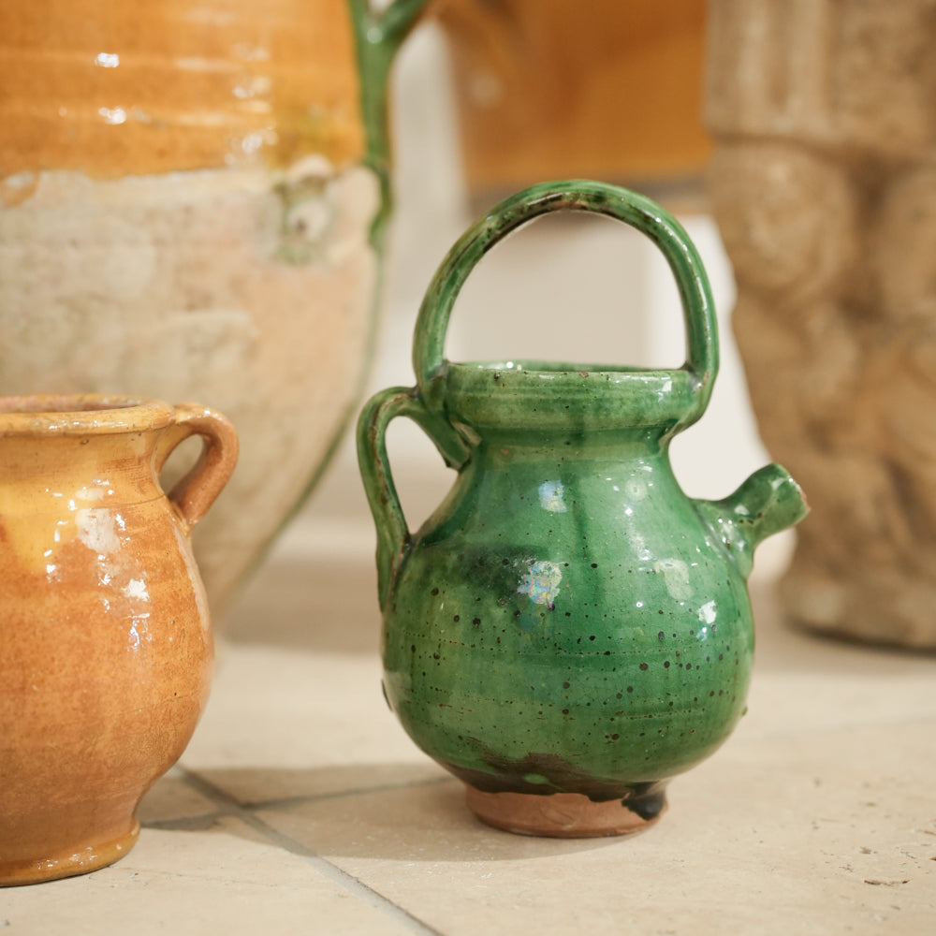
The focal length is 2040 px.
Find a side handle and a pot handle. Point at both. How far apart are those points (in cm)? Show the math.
Side handle: pixel (384, 476), depth ≈ 79.6 cm
Pot handle: pixel (573, 201), depth ≈ 76.5 cm
Gap across the image ≈ 12.6 cm
Depth gap = 79.6 - 76.5 = 3.1 cm
Distance = √(gap across the image² + depth gap²) = √(12.6² + 3.1²) = 13.0 cm
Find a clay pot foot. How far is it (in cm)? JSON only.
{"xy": [563, 814], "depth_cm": 77.7}
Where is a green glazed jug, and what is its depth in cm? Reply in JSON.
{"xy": [563, 560], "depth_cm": 74.9}
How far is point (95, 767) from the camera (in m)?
0.723
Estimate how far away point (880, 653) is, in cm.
108.7
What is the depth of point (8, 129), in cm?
88.7
